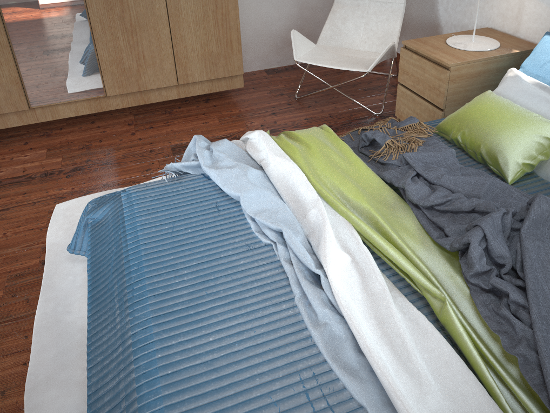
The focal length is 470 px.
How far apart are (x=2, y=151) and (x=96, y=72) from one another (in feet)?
2.39

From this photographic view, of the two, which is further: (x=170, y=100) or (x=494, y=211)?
(x=170, y=100)

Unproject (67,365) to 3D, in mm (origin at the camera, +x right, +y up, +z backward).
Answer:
(-669, -502, -1639)

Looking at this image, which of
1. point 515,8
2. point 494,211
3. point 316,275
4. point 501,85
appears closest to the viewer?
point 494,211

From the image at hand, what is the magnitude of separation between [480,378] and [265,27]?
299 cm

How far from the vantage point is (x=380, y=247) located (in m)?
1.47

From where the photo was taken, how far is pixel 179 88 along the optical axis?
2.99 metres

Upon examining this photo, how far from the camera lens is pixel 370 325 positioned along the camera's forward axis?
1288mm

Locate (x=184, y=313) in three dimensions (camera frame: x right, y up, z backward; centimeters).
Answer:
(-25, -29, -140)

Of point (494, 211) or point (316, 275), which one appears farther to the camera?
point (316, 275)

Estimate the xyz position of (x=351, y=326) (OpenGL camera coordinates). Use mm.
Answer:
(189, -289, -1236)

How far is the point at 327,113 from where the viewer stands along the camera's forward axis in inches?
119

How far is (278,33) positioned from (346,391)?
9.75ft

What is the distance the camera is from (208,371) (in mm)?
1255

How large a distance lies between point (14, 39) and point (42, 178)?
790 millimetres

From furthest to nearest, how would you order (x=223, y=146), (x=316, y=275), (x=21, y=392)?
(x=223, y=146)
(x=21, y=392)
(x=316, y=275)

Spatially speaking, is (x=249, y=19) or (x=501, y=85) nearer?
(x=501, y=85)

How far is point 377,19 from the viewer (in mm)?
3084

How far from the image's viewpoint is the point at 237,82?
3.10 meters

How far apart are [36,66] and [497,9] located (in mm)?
2729

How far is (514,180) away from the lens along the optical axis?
5.85 ft

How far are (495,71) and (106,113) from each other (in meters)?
2.44

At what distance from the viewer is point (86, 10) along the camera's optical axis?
251cm
